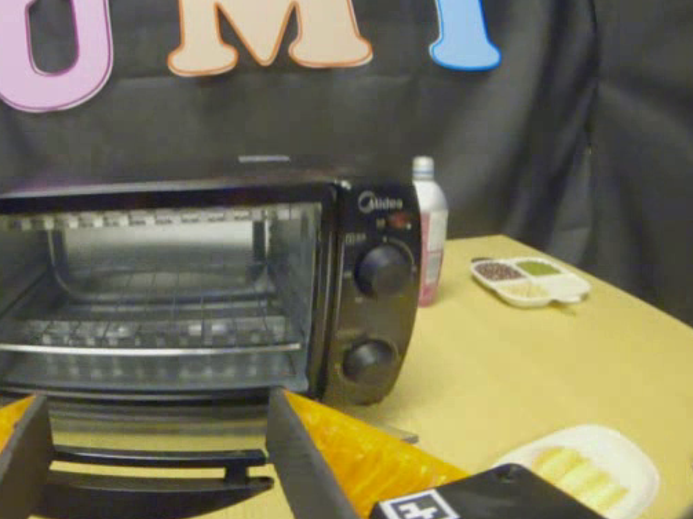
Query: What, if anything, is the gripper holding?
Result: Nothing that can be seen
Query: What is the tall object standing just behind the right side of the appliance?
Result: A bottle with a white cap
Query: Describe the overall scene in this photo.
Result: A black toaster oven with a glass front and two knobs sits on a yellowish tabletop, with a bottle behind it and two white dishes holding items to the right. A dark cloth hangs behind, with large colourful letters on it. Parts of a gripper with orange pads show along the bottom edge.
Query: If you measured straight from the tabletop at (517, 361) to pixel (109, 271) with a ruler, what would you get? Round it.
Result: 18 in
